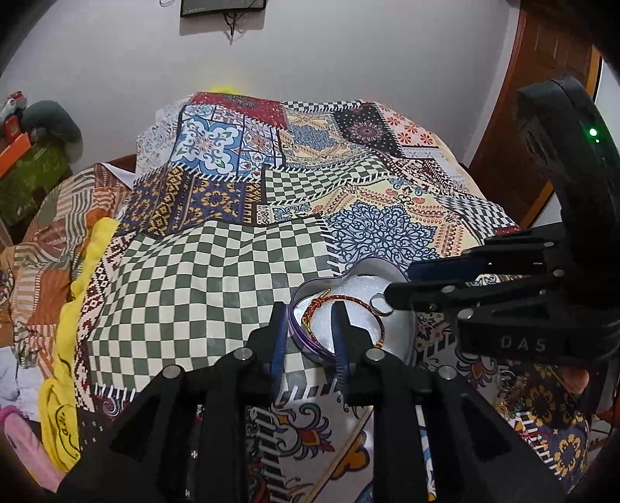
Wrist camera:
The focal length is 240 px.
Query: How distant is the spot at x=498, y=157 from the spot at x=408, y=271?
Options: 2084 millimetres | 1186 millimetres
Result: 2084 millimetres
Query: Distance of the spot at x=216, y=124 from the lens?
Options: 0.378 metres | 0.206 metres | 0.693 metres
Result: 0.378 metres
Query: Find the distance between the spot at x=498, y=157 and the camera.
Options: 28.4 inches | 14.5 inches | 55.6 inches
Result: 55.6 inches
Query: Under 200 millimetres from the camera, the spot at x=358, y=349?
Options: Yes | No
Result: Yes
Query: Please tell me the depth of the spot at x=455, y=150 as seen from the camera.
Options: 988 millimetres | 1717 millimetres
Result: 1717 millimetres
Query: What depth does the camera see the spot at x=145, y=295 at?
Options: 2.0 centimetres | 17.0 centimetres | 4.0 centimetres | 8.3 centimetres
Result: 17.0 centimetres
